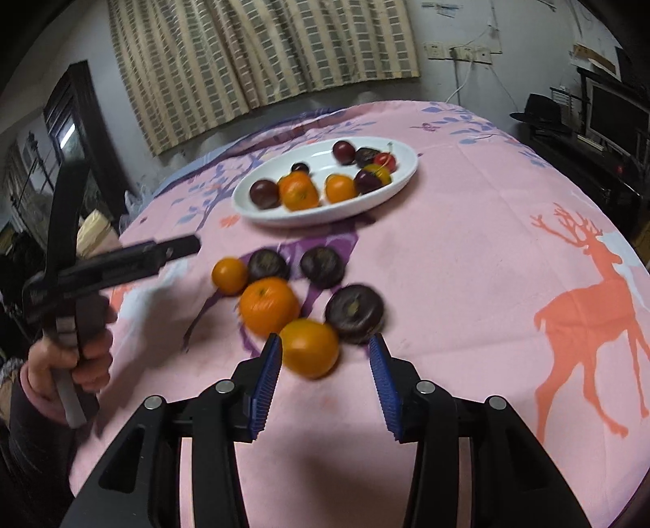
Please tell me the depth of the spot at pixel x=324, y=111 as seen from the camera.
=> 0.571 meters
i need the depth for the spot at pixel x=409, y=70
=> 0.710 meters
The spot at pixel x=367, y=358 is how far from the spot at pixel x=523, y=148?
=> 0.452 meters
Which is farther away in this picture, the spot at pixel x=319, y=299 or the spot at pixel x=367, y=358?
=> The spot at pixel x=319, y=299
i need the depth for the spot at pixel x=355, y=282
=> 0.203 meters
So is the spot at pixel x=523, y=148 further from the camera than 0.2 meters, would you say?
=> Yes
